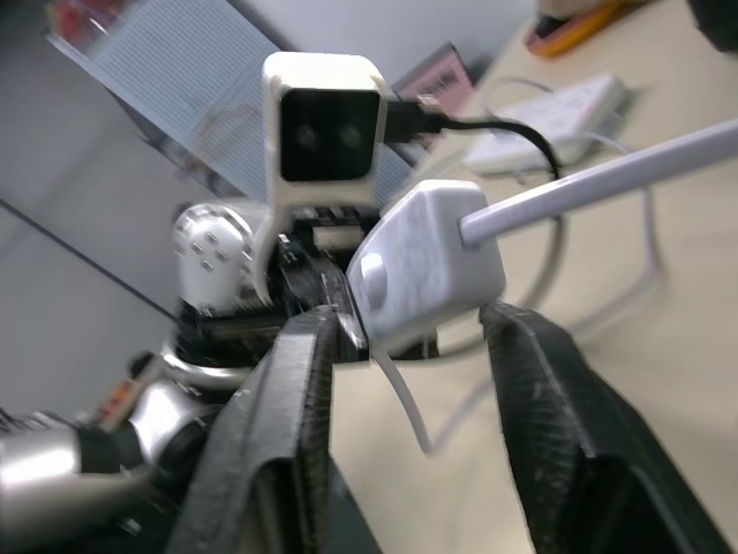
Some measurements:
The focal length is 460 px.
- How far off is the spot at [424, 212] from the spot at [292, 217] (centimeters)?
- Around 11.2 cm, point to point.
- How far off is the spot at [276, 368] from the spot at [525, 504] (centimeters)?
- Around 4.8 cm, point to point.
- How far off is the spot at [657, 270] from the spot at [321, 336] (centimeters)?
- Around 26.1 cm, point to point.
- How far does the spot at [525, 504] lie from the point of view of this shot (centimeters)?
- That's 7.6 cm.
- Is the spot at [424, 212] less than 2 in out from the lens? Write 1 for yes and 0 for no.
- 0
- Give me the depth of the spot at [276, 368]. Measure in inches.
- 2.8 in or so.
